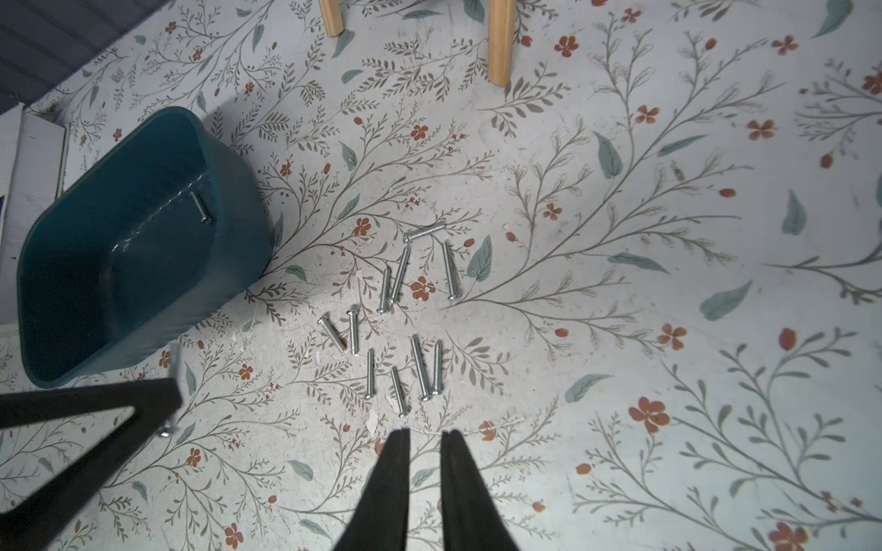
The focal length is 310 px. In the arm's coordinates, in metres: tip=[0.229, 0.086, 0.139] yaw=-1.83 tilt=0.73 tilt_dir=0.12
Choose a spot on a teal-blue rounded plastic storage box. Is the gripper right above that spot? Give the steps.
Teal-blue rounded plastic storage box: at (239, 223)
Spot straight below the gripper: (487, 385)
Offset right in the picture ~ -0.188 m
Offset up in the picture ~ 0.112 m
Picture right, in the arm's axes = (cos(yaw), sin(yaw)) = (cos(-1.83), sin(-1.83)) = (-0.256, -0.967)
Picture up, in the arm's axes = (-sin(yaw), cos(yaw)) = (0.967, -0.256)
Move = offset right * picture right + offset up * picture up = -0.188 * (-0.256, -0.967) + 0.112 * (0.967, -0.256) = (0.156, 0.153) m
Target = tip + move = (0.229, 0.086) + (0.156, 0.153) = (0.385, 0.239) m
Distance to move = sqrt(0.156**2 + 0.153**2) = 0.219 m
Lined up (within 0.02 m)? 0.219 >= 0.02, so no
